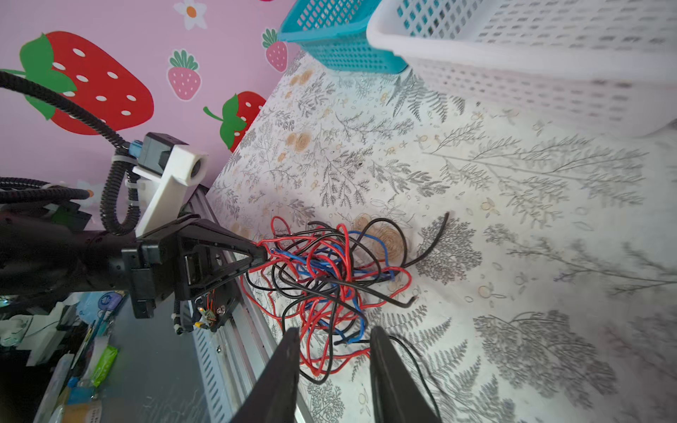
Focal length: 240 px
Dragging the white basket at pixel [579, 60] to the left in the image: toward the centre or away from the centre? Answer: Toward the centre.
Is the white basket at pixel [579, 60] neither left of the centre nor in the exact middle of the photo? Answer: Yes.
